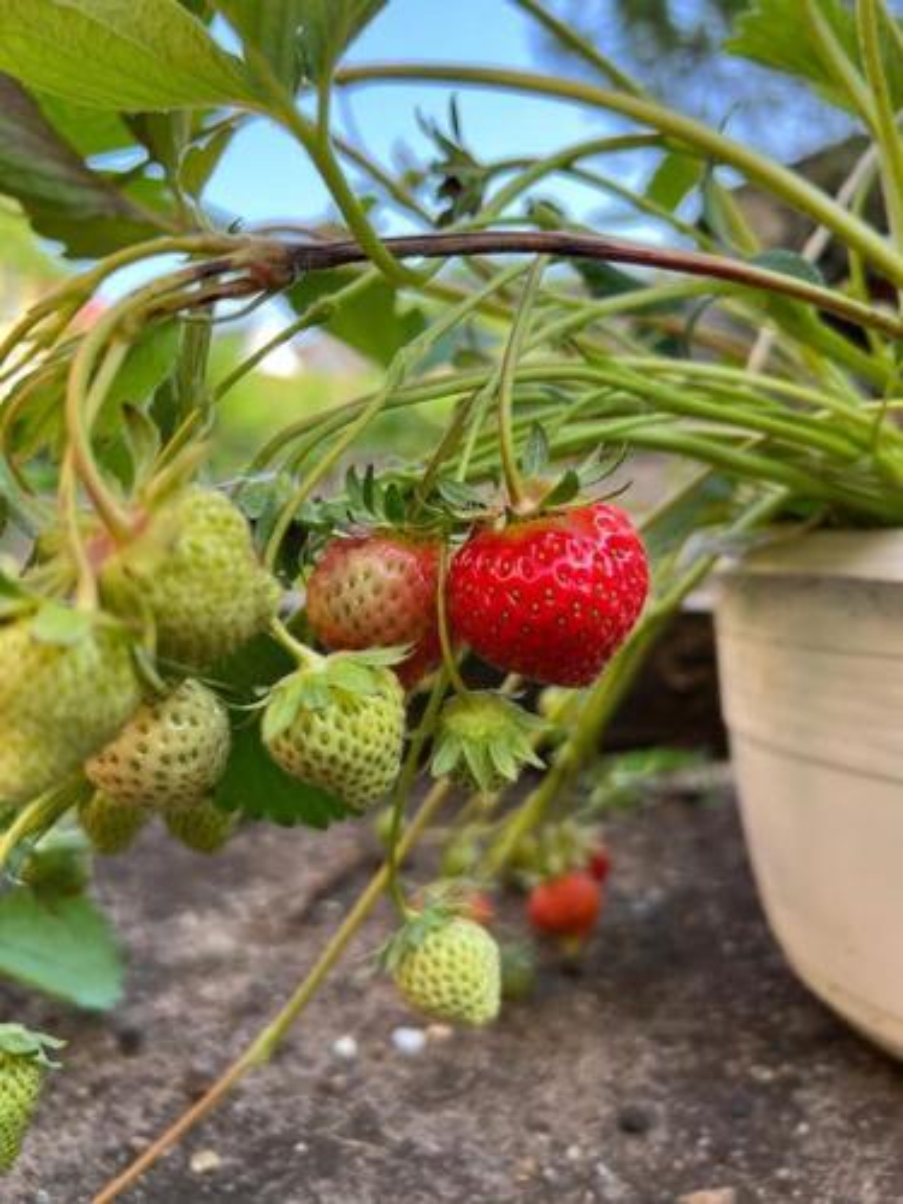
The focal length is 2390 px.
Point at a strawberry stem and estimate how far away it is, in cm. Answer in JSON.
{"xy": [511, 386], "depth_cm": 41.2}
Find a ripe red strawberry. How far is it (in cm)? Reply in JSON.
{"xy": [550, 593], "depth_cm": 38.2}
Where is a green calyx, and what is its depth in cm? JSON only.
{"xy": [331, 685], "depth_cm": 37.6}
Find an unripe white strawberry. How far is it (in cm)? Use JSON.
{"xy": [193, 579], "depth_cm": 33.8}
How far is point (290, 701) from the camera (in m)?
0.38
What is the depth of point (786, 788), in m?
0.55
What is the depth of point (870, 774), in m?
0.51
